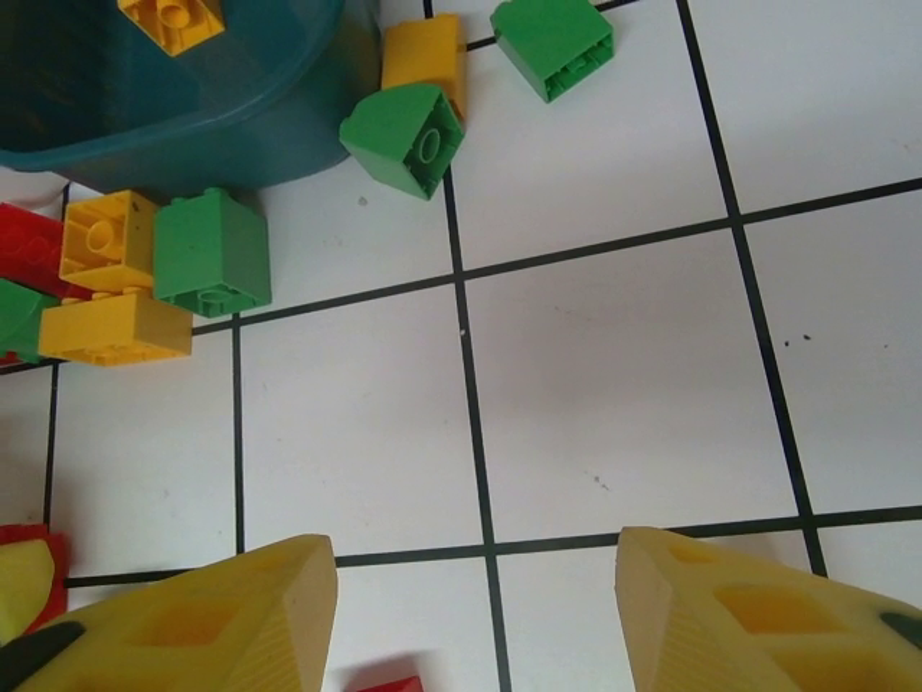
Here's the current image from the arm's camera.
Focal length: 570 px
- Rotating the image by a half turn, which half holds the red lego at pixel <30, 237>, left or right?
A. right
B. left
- A. right
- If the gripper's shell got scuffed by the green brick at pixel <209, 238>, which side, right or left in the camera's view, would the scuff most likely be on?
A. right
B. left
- B. left
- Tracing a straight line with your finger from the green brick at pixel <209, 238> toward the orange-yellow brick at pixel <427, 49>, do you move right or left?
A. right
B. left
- A. right
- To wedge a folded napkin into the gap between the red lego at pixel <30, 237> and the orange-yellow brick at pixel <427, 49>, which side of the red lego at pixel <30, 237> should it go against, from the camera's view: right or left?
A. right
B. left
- A. right
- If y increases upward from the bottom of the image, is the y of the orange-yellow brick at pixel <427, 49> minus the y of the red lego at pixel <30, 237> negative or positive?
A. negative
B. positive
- B. positive
